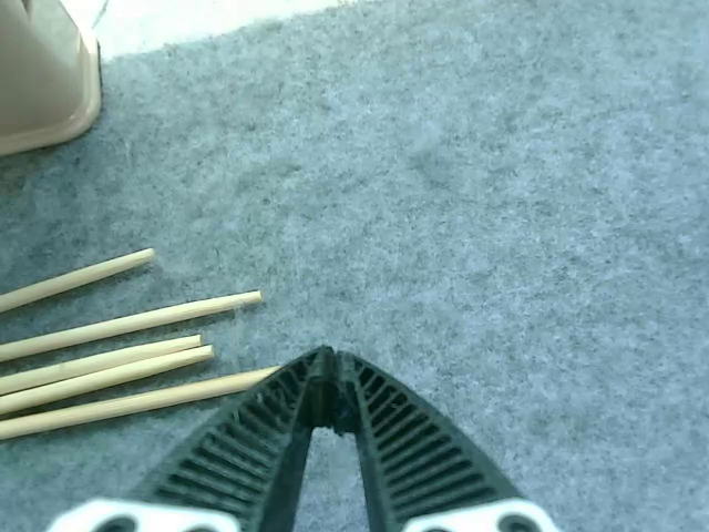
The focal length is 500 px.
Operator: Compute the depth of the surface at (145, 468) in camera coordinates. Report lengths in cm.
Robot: Approximately 16 cm
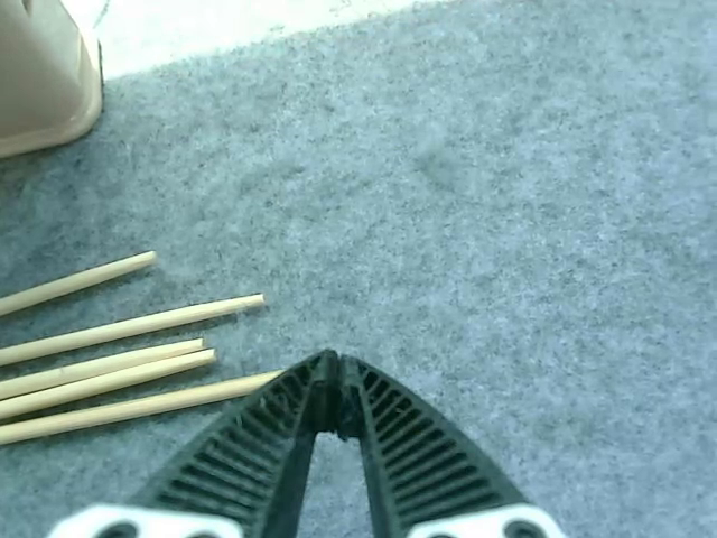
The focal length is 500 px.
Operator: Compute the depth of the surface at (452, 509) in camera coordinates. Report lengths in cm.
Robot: Approximately 8 cm
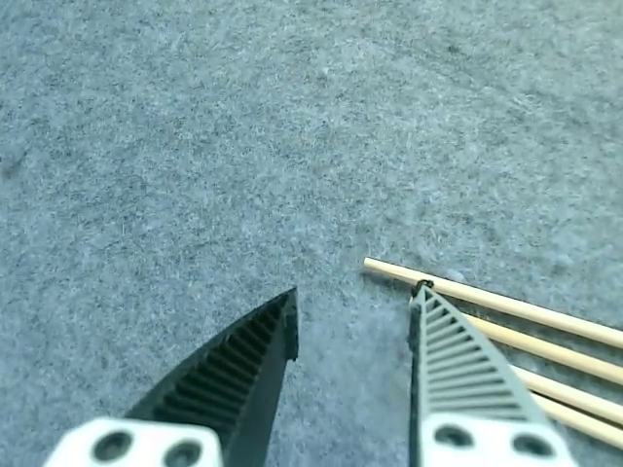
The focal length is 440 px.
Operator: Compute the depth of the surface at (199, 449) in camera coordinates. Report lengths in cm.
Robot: Approximately 7 cm
